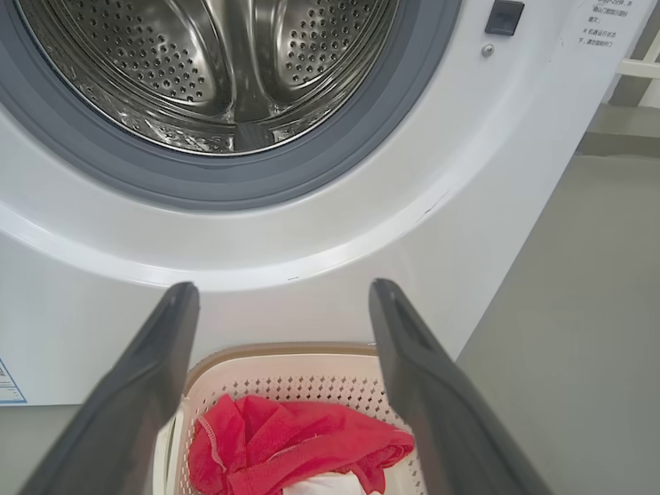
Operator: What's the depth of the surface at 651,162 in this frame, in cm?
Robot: 141.9 centimetres
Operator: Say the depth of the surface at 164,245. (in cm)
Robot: 37.8 centimetres
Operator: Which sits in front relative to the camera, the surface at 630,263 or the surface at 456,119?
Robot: the surface at 456,119
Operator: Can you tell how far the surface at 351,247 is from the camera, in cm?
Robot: 42.0 centimetres
